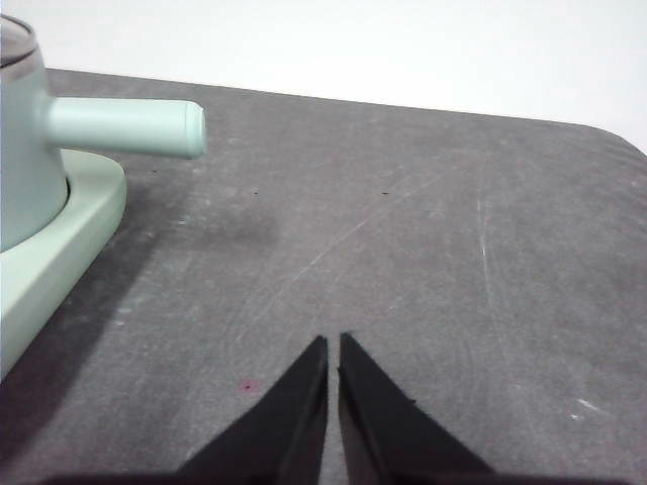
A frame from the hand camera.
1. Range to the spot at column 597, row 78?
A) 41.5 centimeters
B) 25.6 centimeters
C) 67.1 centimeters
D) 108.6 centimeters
C
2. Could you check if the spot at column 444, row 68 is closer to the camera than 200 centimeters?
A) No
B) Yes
B
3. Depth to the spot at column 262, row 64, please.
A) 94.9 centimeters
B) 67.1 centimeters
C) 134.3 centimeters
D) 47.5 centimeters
B
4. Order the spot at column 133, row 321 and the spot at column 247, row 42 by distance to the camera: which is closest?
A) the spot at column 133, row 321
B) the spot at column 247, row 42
A
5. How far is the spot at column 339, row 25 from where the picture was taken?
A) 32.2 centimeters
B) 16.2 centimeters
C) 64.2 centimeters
C
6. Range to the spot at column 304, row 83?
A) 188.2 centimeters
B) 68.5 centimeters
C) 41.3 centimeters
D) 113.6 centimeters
B
